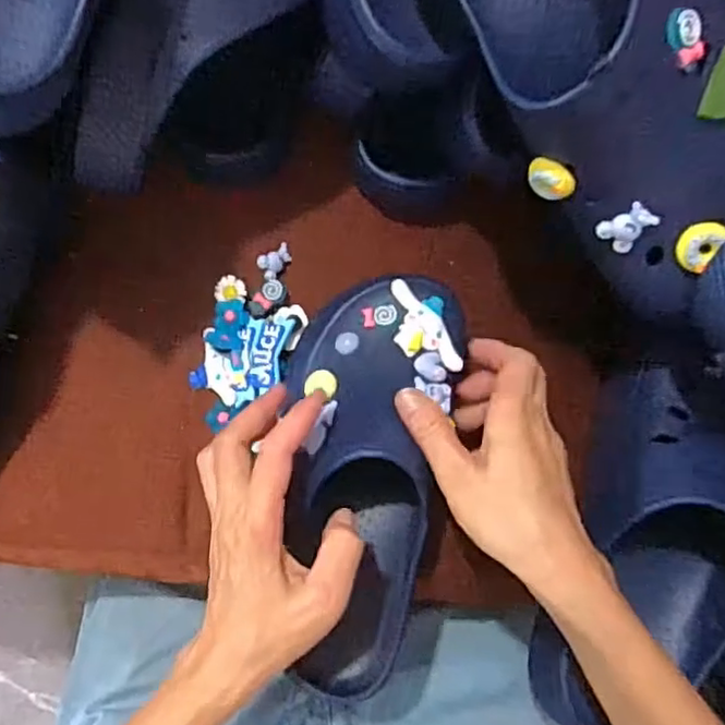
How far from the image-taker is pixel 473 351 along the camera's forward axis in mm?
428

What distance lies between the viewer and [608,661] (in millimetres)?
337

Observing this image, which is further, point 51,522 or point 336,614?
point 51,522

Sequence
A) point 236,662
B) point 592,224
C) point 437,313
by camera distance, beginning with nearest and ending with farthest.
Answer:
point 236,662 < point 592,224 < point 437,313

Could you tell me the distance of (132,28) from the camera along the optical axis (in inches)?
14.14

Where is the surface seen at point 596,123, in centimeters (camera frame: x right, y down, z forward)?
(11.1, -11.4, 35.2)

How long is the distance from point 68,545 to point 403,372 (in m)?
0.251

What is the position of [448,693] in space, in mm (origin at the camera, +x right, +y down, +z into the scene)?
(64, 256, 534)

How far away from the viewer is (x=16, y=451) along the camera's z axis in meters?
0.445

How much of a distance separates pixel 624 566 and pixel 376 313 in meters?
0.231

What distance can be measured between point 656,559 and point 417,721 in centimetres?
21.6

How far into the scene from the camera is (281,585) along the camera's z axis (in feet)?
1.111

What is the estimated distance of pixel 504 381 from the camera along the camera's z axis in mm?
396

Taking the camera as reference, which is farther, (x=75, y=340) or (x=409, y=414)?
(x=75, y=340)

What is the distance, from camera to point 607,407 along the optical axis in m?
0.479

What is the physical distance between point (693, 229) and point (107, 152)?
0.309m

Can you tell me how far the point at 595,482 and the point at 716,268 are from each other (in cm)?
18.0

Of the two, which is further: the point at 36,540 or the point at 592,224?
the point at 36,540

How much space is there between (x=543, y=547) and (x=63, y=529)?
0.307 m

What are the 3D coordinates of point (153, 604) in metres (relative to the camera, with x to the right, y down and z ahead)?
(-0.165, 0.191, 0.525)

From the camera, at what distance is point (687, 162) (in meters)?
0.347

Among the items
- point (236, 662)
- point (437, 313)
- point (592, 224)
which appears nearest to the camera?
point (236, 662)

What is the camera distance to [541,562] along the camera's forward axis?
1.122ft
